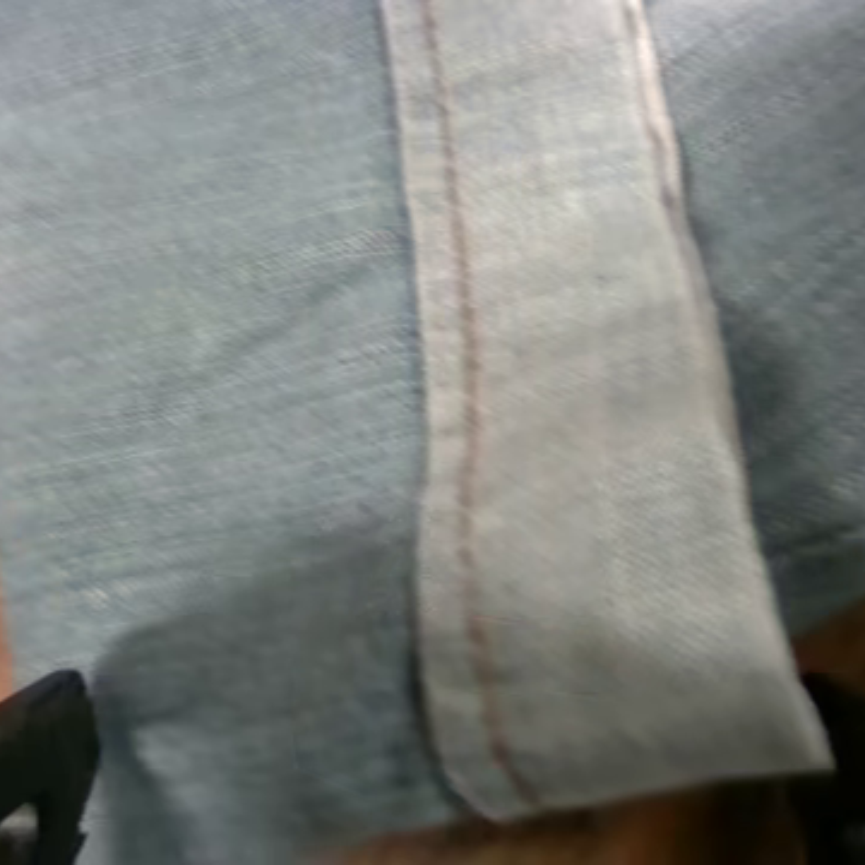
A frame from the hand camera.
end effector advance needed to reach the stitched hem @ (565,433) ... 19mm
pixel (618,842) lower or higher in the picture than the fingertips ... lower
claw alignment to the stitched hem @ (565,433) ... 16mm right, then 28mm up
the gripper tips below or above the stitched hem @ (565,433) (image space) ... below
